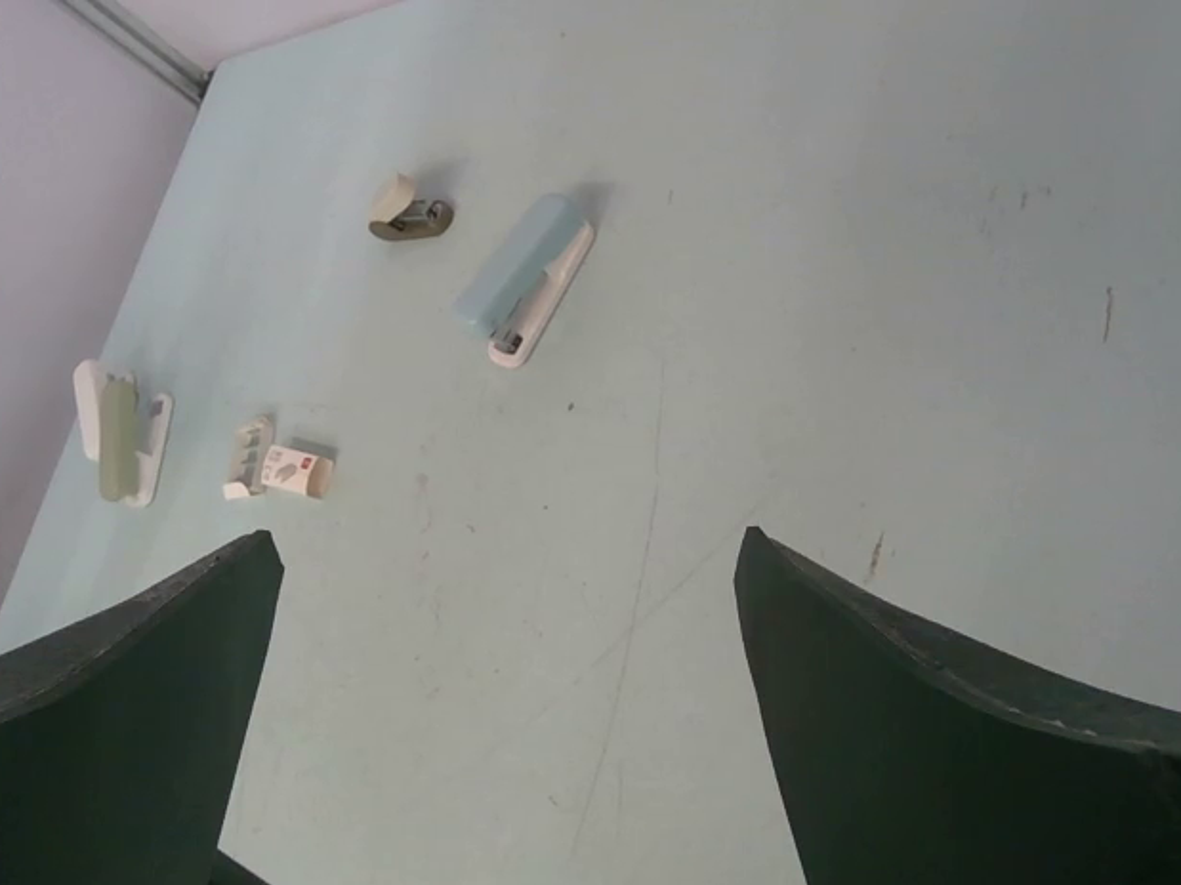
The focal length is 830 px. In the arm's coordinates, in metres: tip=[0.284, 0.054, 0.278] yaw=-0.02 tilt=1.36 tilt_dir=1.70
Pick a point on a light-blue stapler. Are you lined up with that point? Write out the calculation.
Light-blue stapler: at (508, 304)
Spot straight below the gripper: (853, 706)
Offset right in the image ≈ -0.149 m
Offset up in the image ≈ 0.238 m
Image right, in the arm's axes = (cos(yaw), sin(yaw)) = (cos(-0.02), sin(-0.02)) = (1.000, -0.020)
Image up, in the arm's axes = (-sin(yaw), cos(yaw)) = (0.020, 1.000)
Move = offset right × image right + offset up × image up = -0.149 × (1.000, -0.020) + 0.238 × (0.020, 1.000) = (-0.144, 0.241) m
Target = tip + move = (0.284, 0.054) + (-0.144, 0.241) = (0.140, 0.295) m
Distance to move = √((-0.144)² + 0.241²) = 0.281 m
Lined up (within 0.02 m)? 0.281 ≥ 0.02, so no
